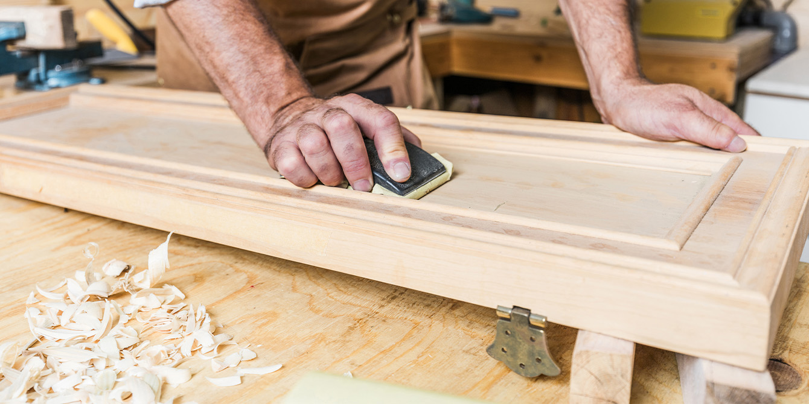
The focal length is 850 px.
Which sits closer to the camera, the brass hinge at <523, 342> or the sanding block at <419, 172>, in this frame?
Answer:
The brass hinge sits closer.
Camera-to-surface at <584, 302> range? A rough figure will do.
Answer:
0.47 metres.
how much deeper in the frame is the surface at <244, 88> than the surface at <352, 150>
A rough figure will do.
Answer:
0.09 metres behind.
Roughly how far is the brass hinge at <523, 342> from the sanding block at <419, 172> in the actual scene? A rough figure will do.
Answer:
Estimated: 0.16 metres.
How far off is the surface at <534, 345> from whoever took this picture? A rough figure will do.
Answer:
Roughly 0.49 metres.
